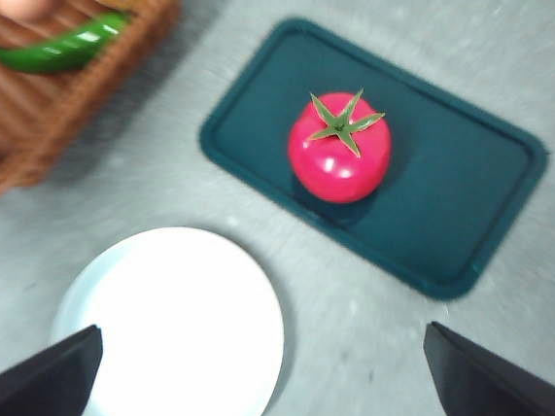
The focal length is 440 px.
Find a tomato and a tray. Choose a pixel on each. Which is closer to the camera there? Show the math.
Tomato: pixel (340, 148), depth ≈ 31.4 cm
Tray: pixel (469, 203), depth ≈ 36.1 cm
Depths: 31.4 < 36.1
Closer: tomato
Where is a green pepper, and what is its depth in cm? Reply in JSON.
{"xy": [55, 48], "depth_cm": 39.6}
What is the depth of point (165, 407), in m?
0.350
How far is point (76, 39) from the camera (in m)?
0.394
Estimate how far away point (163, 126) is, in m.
0.414
